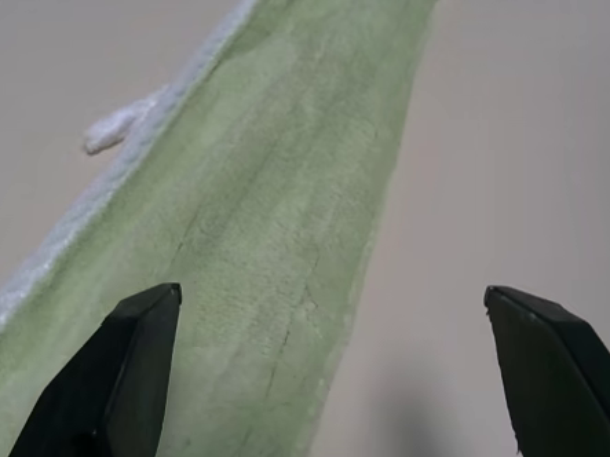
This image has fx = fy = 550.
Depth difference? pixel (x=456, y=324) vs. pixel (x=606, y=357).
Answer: 3.9 in.
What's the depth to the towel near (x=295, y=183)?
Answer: 8.3 in.
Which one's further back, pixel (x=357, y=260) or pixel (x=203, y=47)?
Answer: Pixel (x=203, y=47).
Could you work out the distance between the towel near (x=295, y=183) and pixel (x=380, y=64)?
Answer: 3.9 in.
